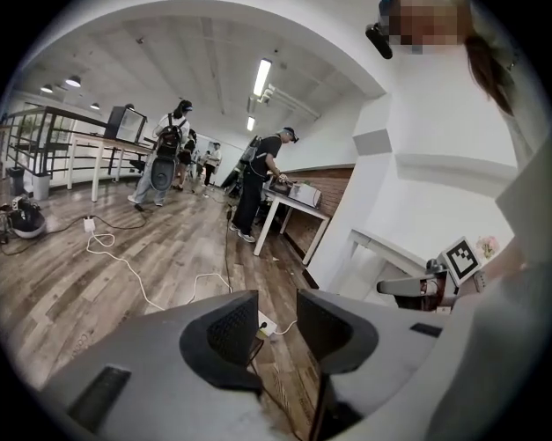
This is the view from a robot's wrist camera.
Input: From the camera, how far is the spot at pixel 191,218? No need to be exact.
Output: 1.8 metres
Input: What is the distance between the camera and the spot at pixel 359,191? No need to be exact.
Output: 1.1 metres
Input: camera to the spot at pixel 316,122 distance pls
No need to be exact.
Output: 2.6 metres
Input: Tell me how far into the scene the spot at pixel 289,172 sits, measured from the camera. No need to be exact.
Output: 3.5 metres
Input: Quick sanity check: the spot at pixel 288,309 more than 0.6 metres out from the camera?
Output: Yes
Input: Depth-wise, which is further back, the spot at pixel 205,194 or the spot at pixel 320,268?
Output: The spot at pixel 205,194
